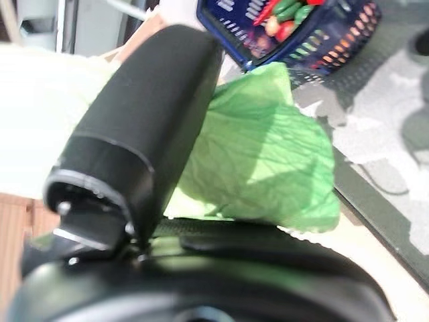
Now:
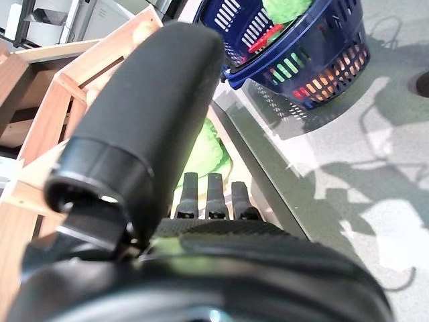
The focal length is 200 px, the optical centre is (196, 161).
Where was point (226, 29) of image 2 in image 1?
[229, 9]
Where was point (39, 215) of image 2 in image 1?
hidden
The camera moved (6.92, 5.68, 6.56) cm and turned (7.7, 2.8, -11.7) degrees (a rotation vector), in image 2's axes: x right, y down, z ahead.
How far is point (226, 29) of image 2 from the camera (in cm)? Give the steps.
In image 1: (229, 9)
Lens distortion: small
With the camera's turn undone = (229, 9) rotated by (-7.7, -2.8, 11.7) degrees = (242, 56)
Shift in y = 56 - 29 = 27 px
Pixels from centre = 56 - 161 = -105 px
Depth = (focal length * move down - pixels from centre * move ahead) / shift = (200 * 5.68 - (-105) * 6.56) / 27 = (1136 - (-688.8)) / 27 = 1824.8 / 27 = 67.6 cm
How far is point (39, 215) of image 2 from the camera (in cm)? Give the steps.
In image 1: hidden, so can't triangulate
Depth ≈ 35.0 cm
